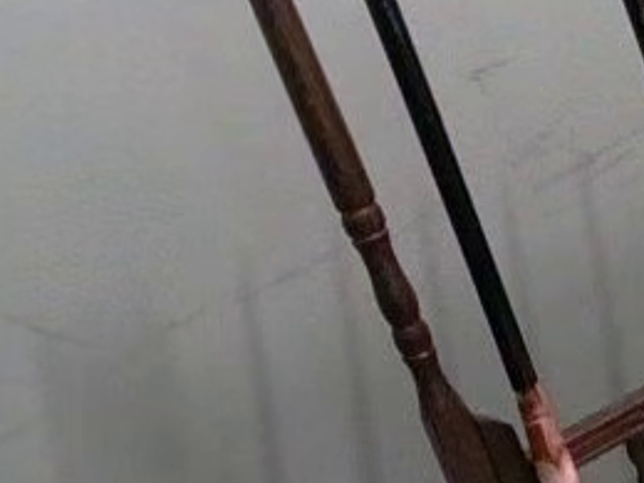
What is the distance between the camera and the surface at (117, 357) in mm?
379 mm
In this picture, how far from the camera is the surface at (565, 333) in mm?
430 mm
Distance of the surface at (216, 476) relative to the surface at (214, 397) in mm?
33 mm
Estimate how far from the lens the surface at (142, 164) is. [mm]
372 mm
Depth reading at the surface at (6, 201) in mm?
360 mm
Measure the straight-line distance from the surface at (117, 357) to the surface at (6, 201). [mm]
72 mm
